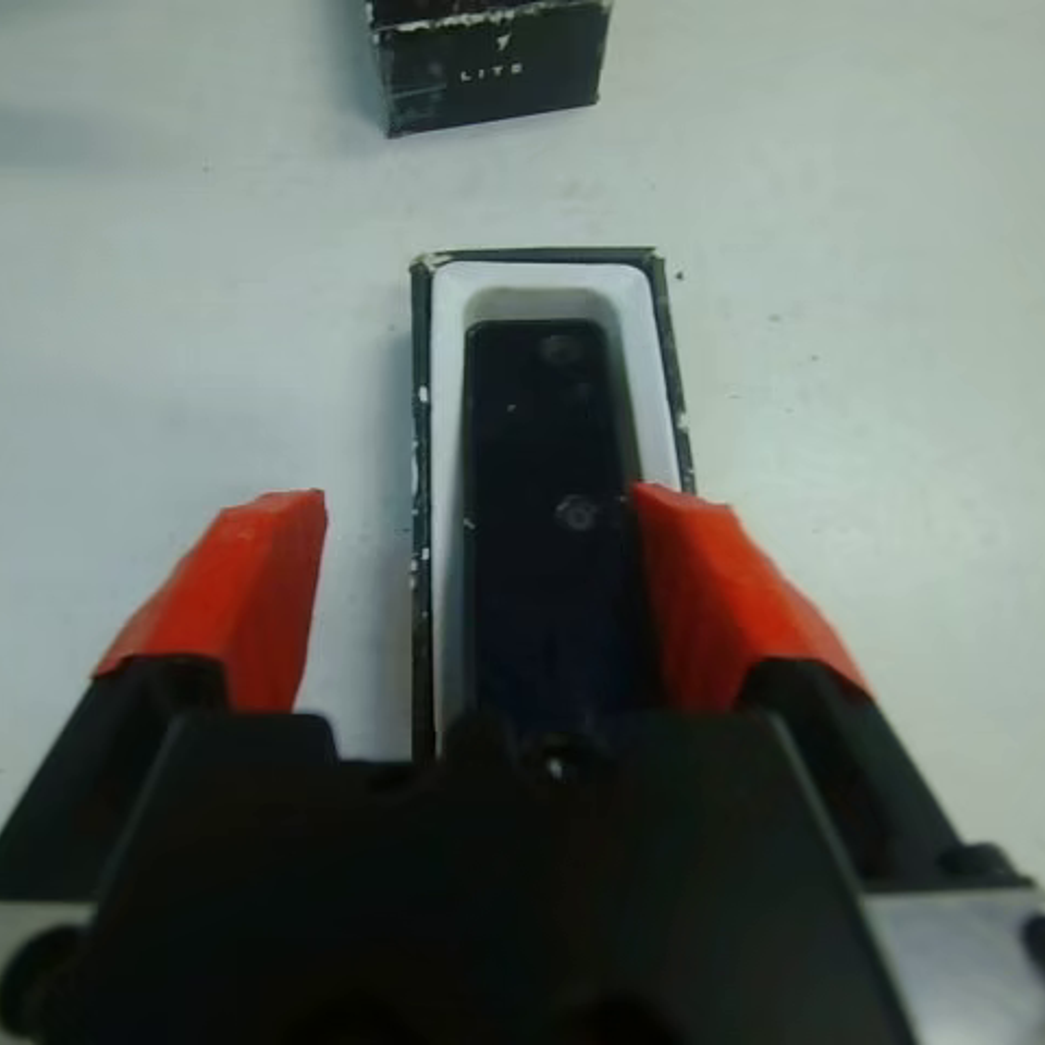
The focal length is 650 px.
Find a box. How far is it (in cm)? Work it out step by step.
Location: (458, 59)
Edge pixels: (379, 68), (599, 68)
Size in pixels = 599 - 379 = 220 px
Actual size ~ 5.3 cm
Depth = focal length * actual size / size in pixels = 650 * 5.3 / 220 = 15.7 cm
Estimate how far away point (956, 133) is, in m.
0.152
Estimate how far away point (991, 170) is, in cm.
14.9
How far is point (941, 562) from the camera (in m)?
0.129
